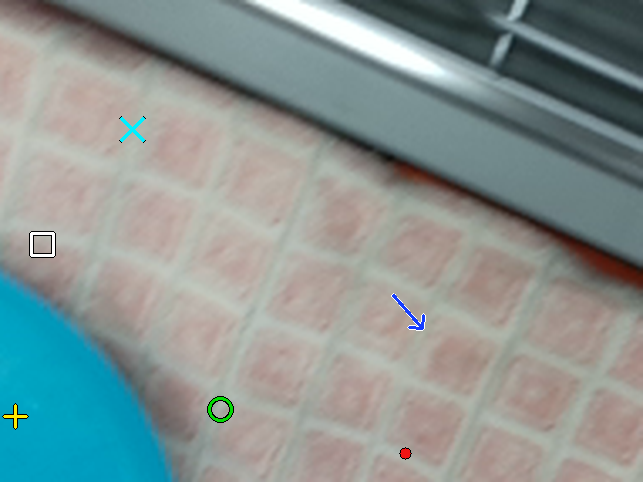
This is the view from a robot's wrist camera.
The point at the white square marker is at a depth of 263 millimetres.
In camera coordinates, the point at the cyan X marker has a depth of 252 millimetres.
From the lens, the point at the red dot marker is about 271 millimetres away.
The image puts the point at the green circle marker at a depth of 269 millimetres.
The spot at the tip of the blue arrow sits 262 millimetres from the camera.
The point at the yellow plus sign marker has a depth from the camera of 271 millimetres.
